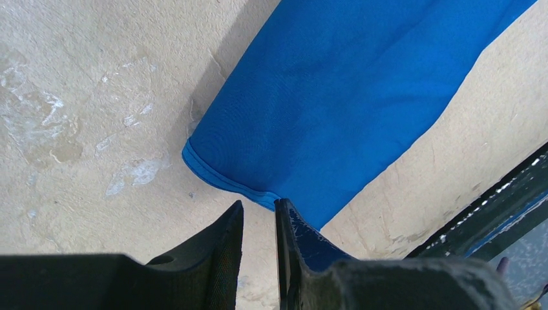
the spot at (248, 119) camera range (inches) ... 5
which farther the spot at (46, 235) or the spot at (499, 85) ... spot at (499, 85)
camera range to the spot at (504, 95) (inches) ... 8
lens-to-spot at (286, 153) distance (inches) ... 6
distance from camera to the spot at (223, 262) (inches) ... 3
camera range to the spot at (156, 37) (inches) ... 5
